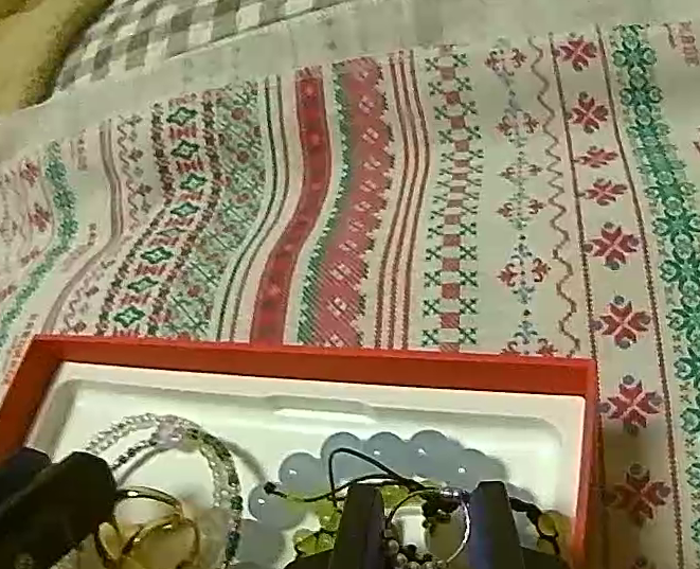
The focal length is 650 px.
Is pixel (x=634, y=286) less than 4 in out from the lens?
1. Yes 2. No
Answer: 2
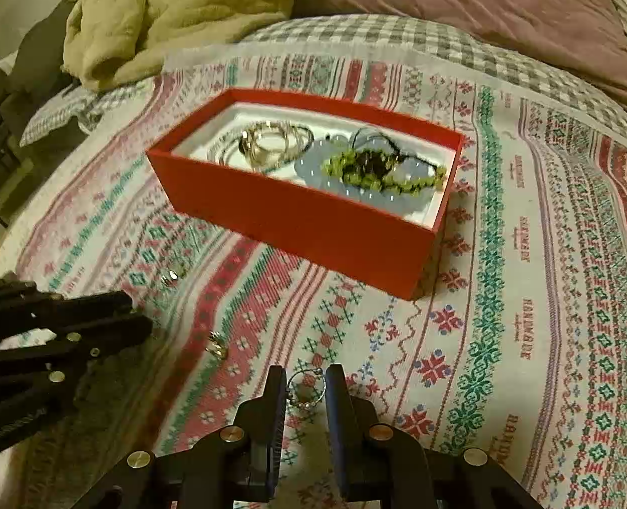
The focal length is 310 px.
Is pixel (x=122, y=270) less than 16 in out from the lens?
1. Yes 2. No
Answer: 1
